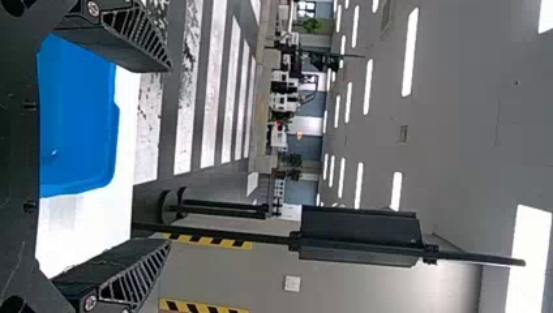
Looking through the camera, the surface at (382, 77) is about 5221 millimeters away.
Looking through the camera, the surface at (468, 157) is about 2528 millimeters away.
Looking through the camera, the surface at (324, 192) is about 10676 millimeters away.
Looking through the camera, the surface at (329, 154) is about 10434 millimeters away.
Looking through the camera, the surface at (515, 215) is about 1955 millimeters away.
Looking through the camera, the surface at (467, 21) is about 2715 millimeters away.
